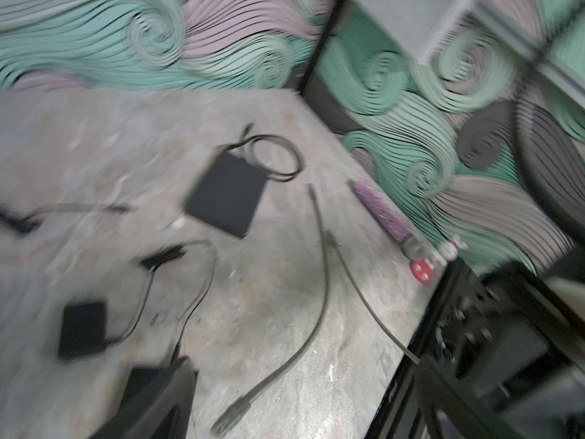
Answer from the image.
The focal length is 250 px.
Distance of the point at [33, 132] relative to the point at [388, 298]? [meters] My estimate is 0.642 m.
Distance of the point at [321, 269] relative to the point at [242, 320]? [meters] My estimate is 0.173 m.
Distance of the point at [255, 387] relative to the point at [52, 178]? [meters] My estimate is 0.376 m.
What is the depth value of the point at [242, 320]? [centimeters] Approximately 35.0 cm.
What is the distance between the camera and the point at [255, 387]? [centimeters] About 31.0 cm.
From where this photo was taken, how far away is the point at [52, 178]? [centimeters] 34.9 cm from the camera.
